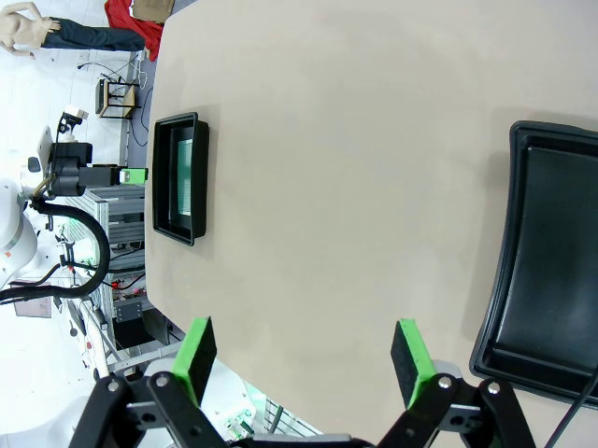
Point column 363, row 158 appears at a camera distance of 30.2 centimeters.
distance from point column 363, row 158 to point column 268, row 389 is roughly 33.2 centimeters
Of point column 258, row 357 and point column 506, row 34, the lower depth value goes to point column 506, row 34.
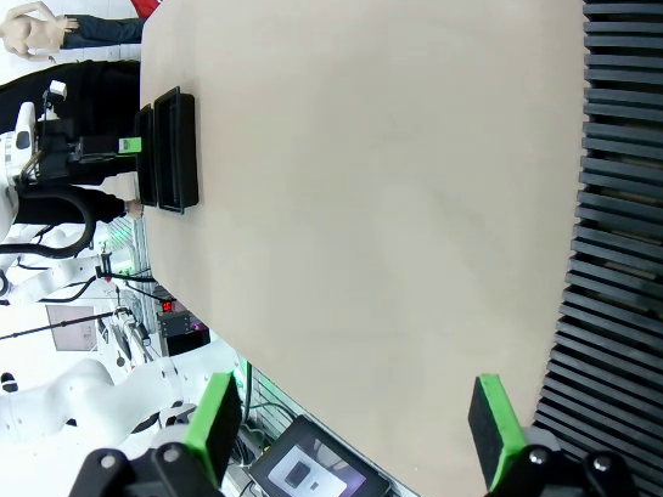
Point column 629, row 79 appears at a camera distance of 14.6 centimeters.
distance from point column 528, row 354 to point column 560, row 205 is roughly 9.0 centimeters
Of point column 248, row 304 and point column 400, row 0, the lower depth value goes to point column 400, row 0.
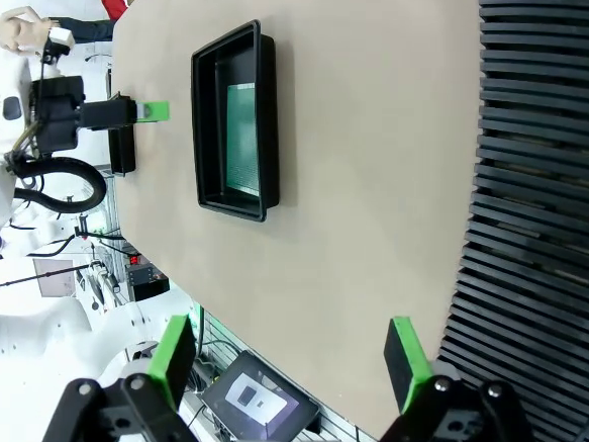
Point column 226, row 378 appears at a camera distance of 71.4 centimeters.
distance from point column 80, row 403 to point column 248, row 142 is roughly 33.5 centimeters
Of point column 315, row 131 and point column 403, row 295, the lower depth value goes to point column 403, row 295.
